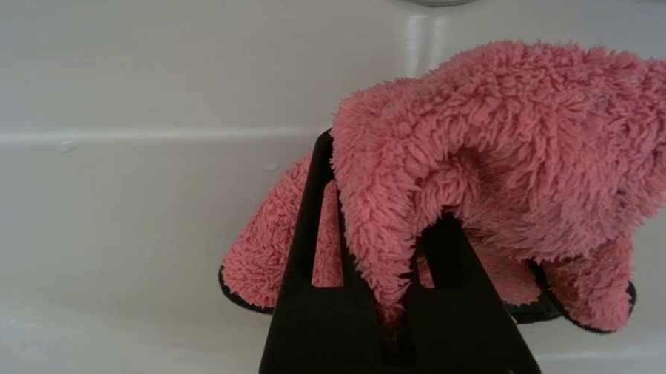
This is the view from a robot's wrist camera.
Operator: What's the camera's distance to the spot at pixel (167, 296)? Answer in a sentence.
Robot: The spot at pixel (167, 296) is at a depth of 22.6 cm.
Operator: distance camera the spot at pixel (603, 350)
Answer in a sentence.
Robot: The spot at pixel (603, 350) sits 20.1 cm from the camera.
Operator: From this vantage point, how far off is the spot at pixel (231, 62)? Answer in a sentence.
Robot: Looking through the camera, the spot at pixel (231, 62) is about 20.8 cm away.
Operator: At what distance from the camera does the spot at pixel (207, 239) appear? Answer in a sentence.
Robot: The camera sees the spot at pixel (207, 239) at a depth of 22.7 cm.
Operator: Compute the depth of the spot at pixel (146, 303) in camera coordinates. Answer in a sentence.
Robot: The depth at the spot at pixel (146, 303) is 22.6 cm.
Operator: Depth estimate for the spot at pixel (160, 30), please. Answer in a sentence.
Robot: Looking through the camera, the spot at pixel (160, 30) is about 22.1 cm away.
